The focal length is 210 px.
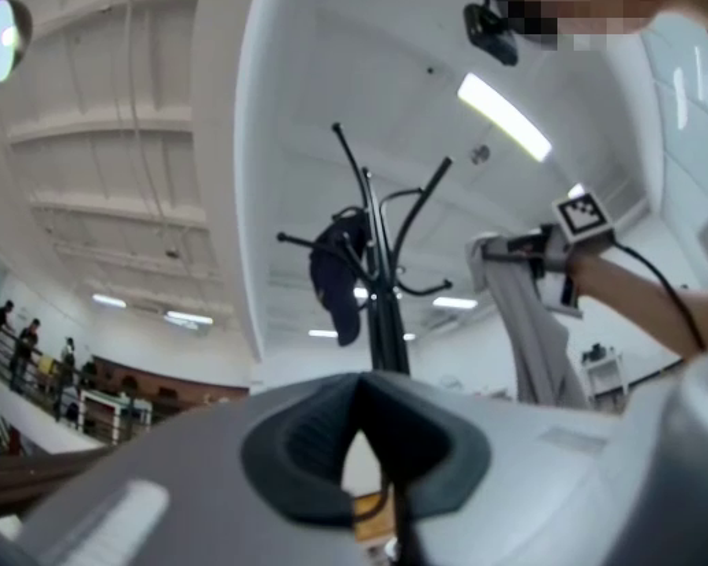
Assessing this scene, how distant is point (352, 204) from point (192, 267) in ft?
11.079

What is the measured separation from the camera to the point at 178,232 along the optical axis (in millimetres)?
2823

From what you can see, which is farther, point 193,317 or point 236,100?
point 193,317

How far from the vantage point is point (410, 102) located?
5.788 ft

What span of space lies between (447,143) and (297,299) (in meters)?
4.193

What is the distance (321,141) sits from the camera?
2.145 m

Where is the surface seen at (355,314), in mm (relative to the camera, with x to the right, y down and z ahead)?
(3, 61, 394)

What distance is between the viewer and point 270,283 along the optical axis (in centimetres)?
418.9

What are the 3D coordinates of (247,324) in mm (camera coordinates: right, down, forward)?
(-1487, 585, 2690)

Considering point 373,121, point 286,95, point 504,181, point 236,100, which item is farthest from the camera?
point 504,181

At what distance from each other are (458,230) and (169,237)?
17.262 ft

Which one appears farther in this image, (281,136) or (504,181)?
(504,181)

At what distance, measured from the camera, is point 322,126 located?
1.994 m

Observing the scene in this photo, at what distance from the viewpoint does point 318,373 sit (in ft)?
18.983

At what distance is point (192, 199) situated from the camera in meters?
2.573

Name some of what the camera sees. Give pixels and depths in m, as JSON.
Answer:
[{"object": "rack", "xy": [375, 276], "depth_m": 0.338}]

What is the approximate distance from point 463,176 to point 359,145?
1587mm

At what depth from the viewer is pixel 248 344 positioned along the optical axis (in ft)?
12.048
